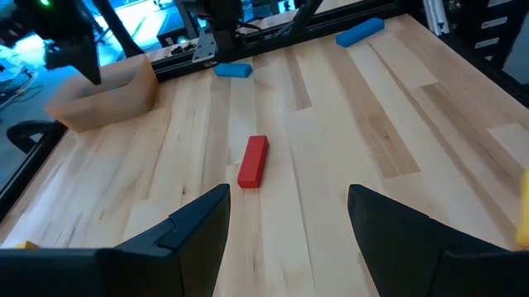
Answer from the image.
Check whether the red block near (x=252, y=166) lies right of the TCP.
no
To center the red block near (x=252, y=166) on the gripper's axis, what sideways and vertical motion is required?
left 1.1 inches, down 2.9 inches
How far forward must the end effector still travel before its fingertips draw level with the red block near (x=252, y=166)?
about 8.0 inches
